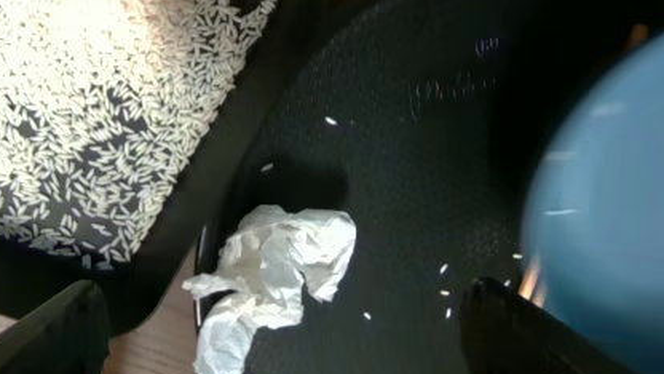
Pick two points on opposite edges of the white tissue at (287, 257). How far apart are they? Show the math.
Physical span ≈ 9.0 cm
Edge pixels: (199, 333), (341, 212)
Span in pixels = sqrt((341 - 199)^2 + (333 - 212)^2) = 187 px
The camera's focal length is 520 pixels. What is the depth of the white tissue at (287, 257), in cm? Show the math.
Distance from the camera = focal length * physical span / span in pixels = 520 * 9.0 / 187 = 25.0 cm
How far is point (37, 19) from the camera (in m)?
0.216
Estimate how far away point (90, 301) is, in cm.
9.2
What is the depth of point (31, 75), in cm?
22.1
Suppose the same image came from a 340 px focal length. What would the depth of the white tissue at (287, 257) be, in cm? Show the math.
Distance from the camera = focal length * physical span / span in pixels = 340 * 9.0 / 187 = 16.4 cm
